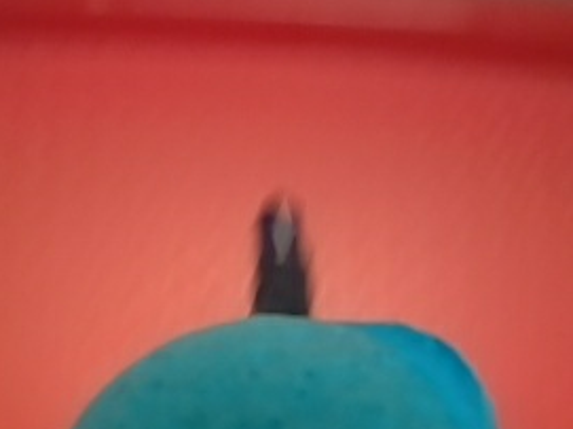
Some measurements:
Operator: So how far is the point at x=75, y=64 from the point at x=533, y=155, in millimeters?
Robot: 147
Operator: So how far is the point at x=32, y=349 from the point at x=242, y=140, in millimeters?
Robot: 90
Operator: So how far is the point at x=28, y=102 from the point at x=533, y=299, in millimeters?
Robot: 168
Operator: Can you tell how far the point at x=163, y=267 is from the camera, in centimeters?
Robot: 21.0
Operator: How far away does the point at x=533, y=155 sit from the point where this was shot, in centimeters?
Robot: 22.6
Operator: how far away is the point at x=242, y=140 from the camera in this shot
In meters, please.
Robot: 0.223
